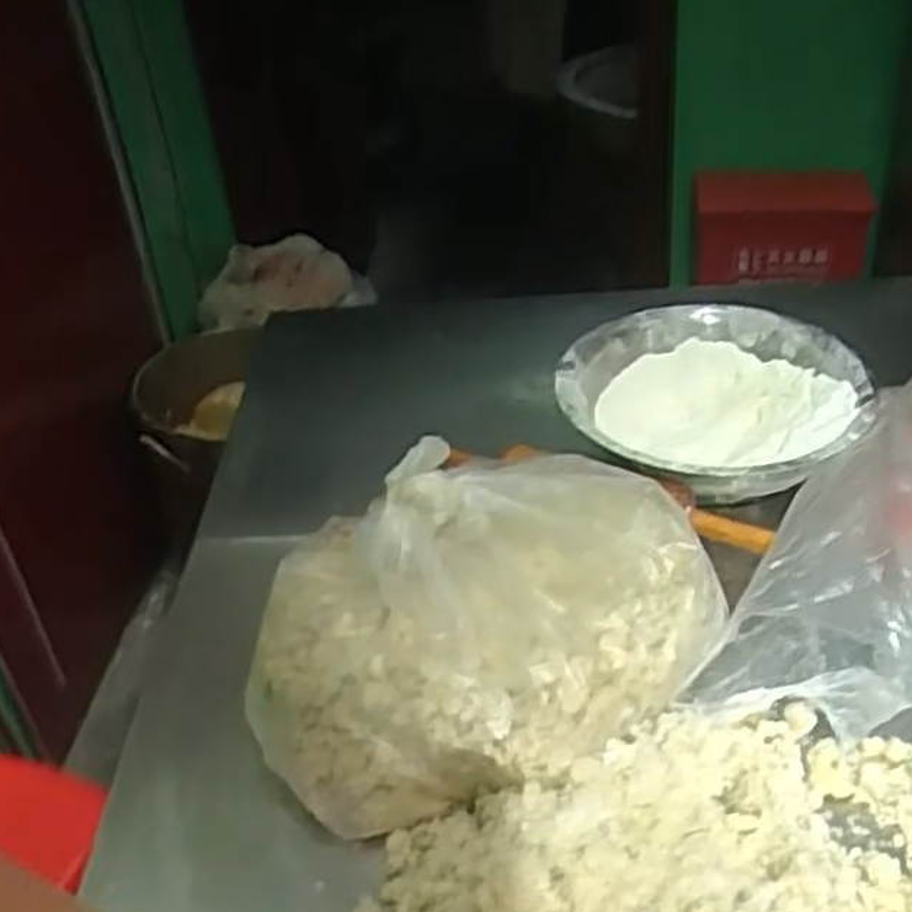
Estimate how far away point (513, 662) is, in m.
0.631
